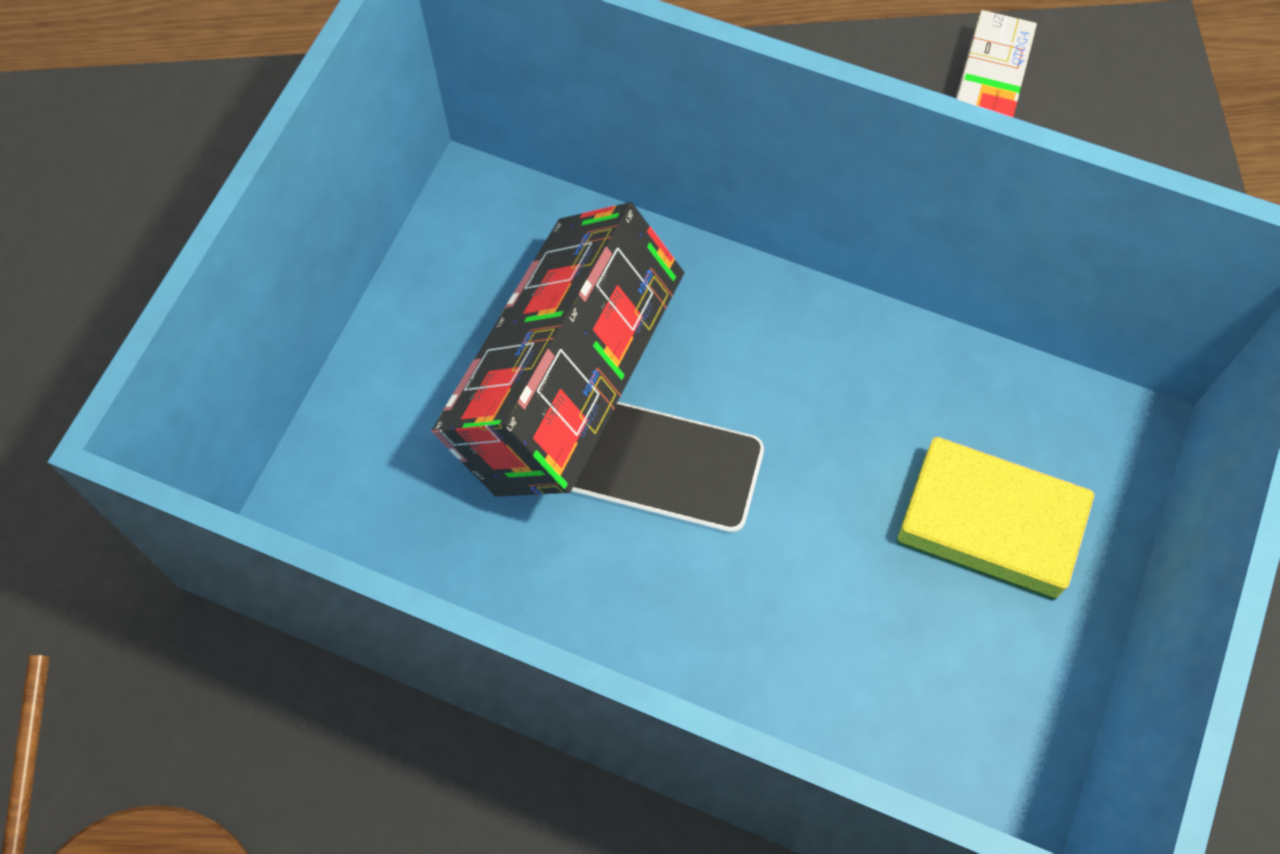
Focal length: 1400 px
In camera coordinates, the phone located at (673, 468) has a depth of 95.1 centimeters.
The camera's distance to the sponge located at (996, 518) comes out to 91.1 centimeters.
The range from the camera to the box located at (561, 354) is 87.5 centimeters.
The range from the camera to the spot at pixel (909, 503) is 93.4 centimeters.
